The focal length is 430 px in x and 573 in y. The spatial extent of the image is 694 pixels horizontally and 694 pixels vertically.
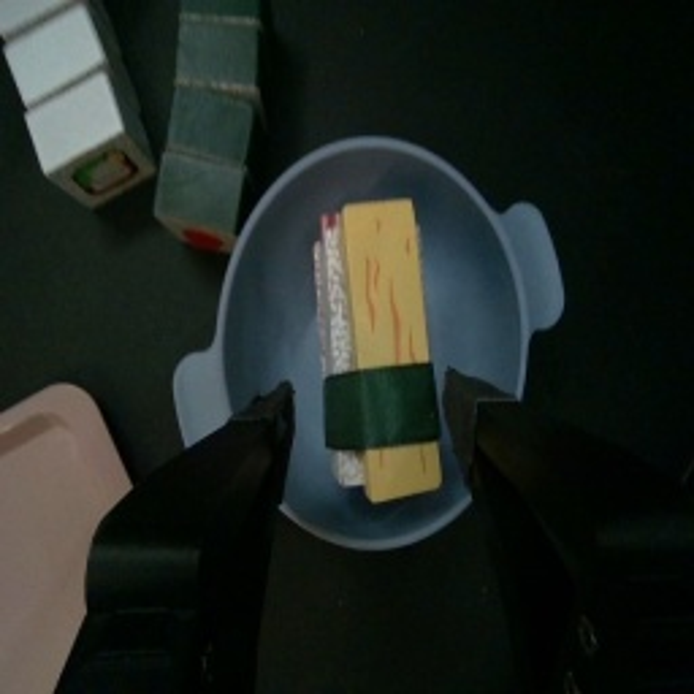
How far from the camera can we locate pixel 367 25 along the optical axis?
0.698ft

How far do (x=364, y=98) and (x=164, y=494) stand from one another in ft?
0.583

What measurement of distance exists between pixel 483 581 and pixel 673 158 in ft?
0.606

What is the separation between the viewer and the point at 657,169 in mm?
212

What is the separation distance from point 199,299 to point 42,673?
14.8 cm

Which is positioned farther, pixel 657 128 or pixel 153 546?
pixel 657 128

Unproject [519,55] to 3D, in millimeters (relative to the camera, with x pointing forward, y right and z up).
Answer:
(214, 87, 111)

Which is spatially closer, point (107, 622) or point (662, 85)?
point (107, 622)

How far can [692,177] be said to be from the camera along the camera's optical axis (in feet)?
0.697

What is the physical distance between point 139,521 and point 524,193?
20.1 cm

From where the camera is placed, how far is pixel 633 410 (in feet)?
0.681

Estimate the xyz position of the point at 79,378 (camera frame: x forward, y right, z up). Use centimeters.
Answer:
(20.1, -12.7, -1.1)

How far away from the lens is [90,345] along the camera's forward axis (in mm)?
202

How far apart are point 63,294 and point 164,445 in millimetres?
73

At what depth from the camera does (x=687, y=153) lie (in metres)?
0.213

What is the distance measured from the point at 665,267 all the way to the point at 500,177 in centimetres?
9.0

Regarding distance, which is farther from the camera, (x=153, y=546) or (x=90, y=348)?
(x=90, y=348)

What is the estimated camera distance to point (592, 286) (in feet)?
0.688

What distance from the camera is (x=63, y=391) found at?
0.194m

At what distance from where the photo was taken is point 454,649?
201mm

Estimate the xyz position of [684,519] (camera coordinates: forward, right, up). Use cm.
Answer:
(7.0, 5.6, -2.1)
